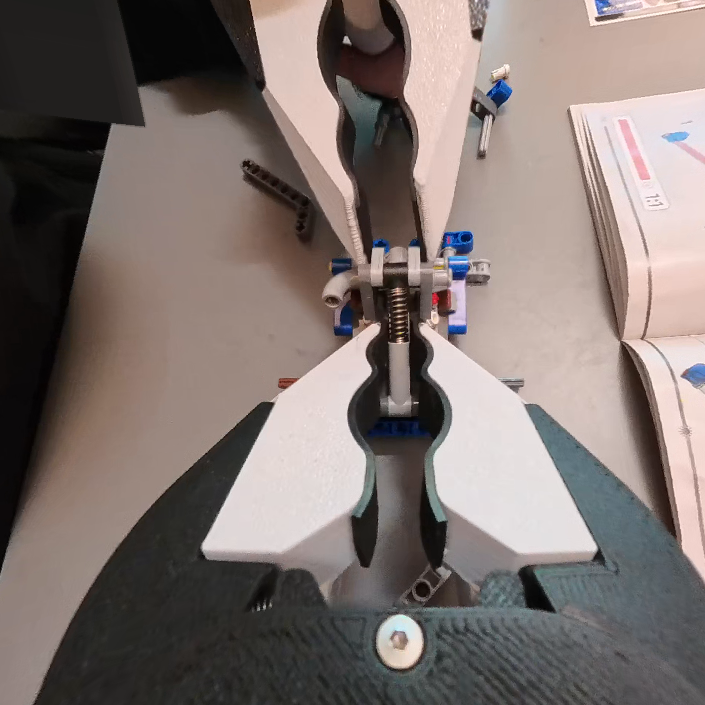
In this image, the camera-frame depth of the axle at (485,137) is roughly 20.8 cm.
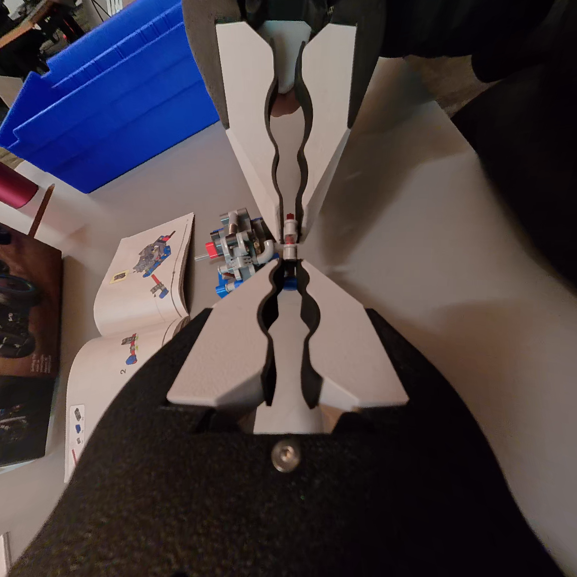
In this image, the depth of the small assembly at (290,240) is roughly 13.6 cm.
